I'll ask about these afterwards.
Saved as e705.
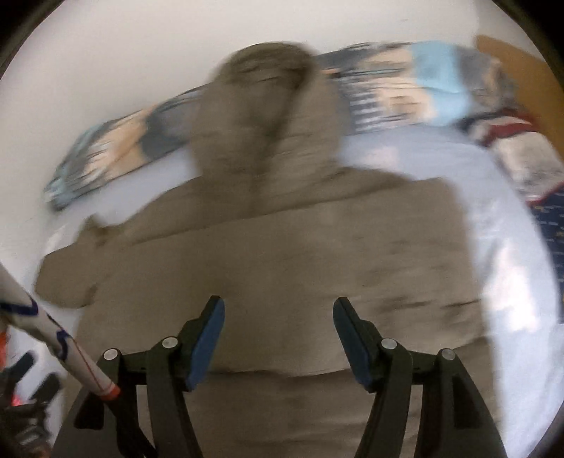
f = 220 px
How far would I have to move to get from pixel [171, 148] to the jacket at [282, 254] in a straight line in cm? About 49.5cm apart.
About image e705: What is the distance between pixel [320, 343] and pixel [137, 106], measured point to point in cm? Estimated: 119.4cm.
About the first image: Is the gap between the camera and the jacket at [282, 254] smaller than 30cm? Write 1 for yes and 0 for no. 1
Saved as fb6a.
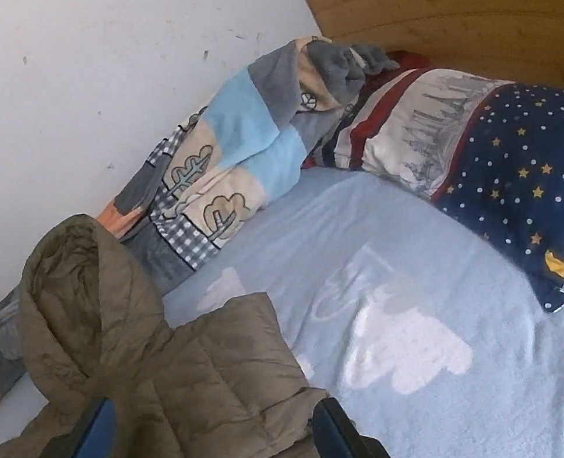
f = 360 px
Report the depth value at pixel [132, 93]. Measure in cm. 95.0cm or so.
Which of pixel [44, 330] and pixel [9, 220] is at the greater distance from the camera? The farther one is pixel [9, 220].
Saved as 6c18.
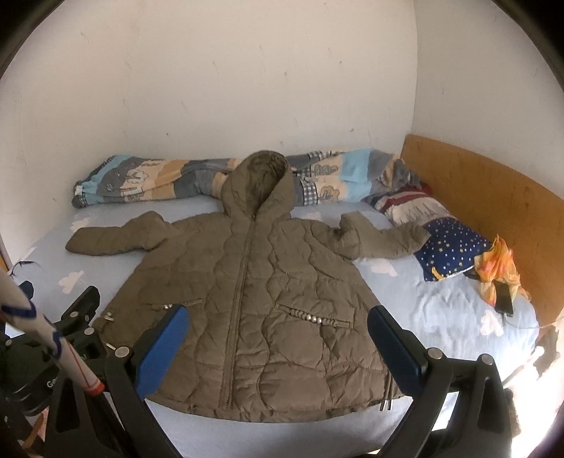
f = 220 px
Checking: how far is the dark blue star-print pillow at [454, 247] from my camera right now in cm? 53.1cm.
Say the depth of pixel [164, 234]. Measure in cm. Approximately 52.4cm.
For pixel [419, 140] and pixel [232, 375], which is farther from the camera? My answer is pixel [419, 140].
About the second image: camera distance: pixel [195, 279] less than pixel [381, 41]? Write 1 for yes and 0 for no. 1
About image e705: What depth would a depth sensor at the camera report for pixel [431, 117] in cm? About 33.0cm.
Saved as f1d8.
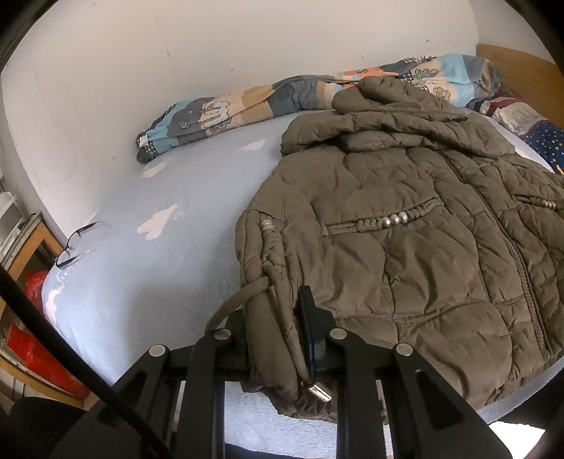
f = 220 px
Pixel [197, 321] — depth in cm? Somewhere near 19.0cm.
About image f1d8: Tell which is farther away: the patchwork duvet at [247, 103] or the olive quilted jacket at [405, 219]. The patchwork duvet, by depth.
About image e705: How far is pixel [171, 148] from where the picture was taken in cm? 50.0cm.
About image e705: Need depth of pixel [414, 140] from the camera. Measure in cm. 35.4cm.
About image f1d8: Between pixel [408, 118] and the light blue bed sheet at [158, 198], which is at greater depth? It's the light blue bed sheet at [158, 198].
